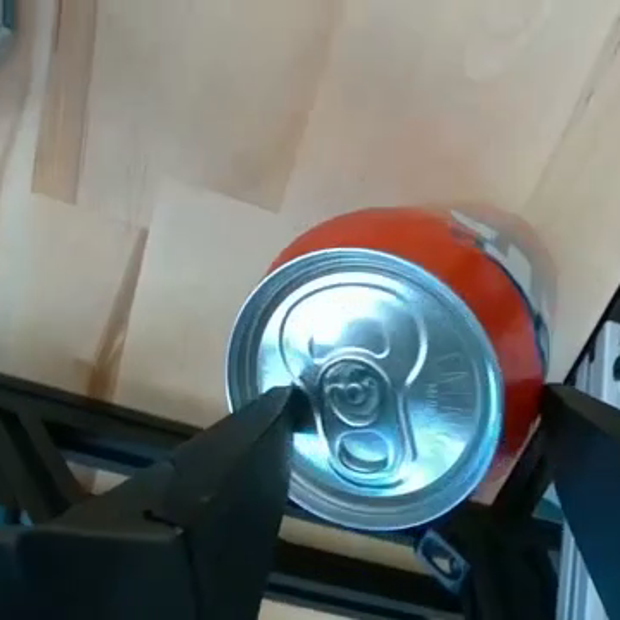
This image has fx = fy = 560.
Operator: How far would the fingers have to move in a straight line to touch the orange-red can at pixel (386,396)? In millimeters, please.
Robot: Right now, the orange-red can at pixel (386,396) is 12 mm from the gripper tips.
